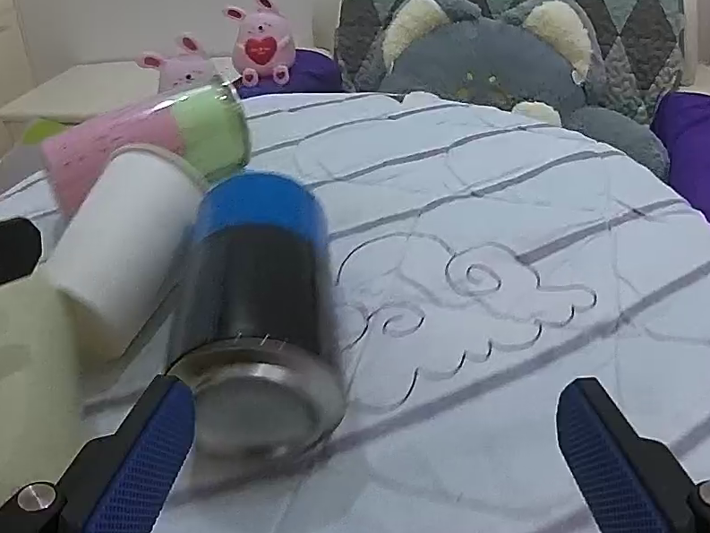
[request] If the plush toy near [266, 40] is the reference, is the blue-capped black canister closer to the camera or farther away?
[reply] closer
[request] Does the blue-capped black canister measure under 0.12 m across?
[reply] yes
[request] Up or down in the image: which way must the plush toy move to reach the blue-capped black canister?
[reply] down
